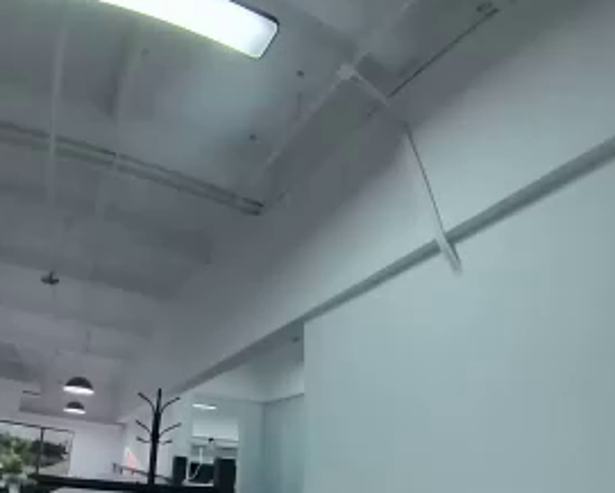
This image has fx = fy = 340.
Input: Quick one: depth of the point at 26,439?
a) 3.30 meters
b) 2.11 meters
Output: a
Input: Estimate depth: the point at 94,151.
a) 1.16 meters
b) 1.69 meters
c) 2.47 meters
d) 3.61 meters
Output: c
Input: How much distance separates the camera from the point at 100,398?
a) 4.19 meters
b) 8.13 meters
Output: a
